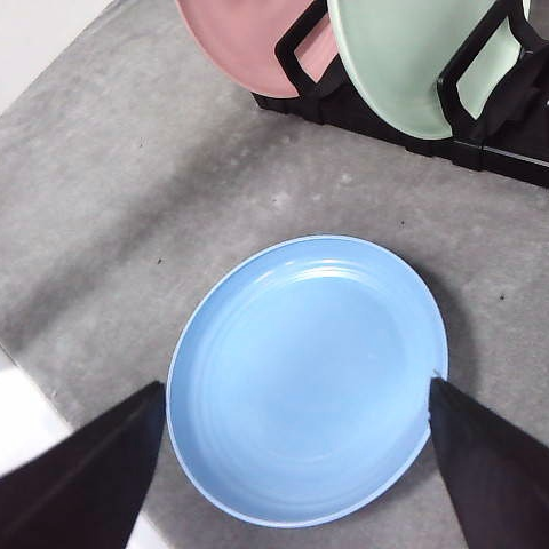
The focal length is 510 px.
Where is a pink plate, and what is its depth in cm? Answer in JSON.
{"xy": [238, 33], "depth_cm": 47.6}
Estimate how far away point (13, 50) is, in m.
1.321
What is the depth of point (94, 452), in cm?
8.8
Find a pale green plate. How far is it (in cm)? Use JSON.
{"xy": [396, 45], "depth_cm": 36.4}
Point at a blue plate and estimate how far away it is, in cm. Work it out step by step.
Position in the image: (307, 359)
Endpoints: (262, 524), (348, 237)
Size in the image = √((348 - 262)² + (524 - 237)²) = 300 px
Actual size ≈ 19.6 cm
Depth = focal length × actual size / size in the image = 510 × 19.6 / 300 = 33.3 cm
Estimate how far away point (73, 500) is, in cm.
8.2
